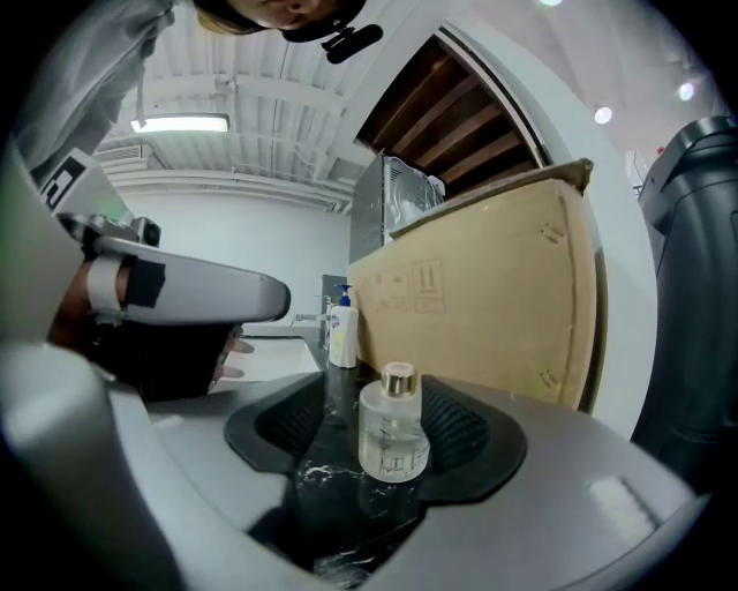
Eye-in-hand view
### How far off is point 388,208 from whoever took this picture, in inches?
Roughly 36.6 inches from the viewpoint.

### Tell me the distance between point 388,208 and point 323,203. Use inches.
Approximately 81.7 inches.

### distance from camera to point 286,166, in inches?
Estimated at 80.5 inches.

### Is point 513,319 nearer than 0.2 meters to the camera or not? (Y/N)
Y.

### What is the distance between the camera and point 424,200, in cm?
Its depth is about 104.8 centimeters.

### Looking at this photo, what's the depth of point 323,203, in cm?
256.9 centimeters or so.

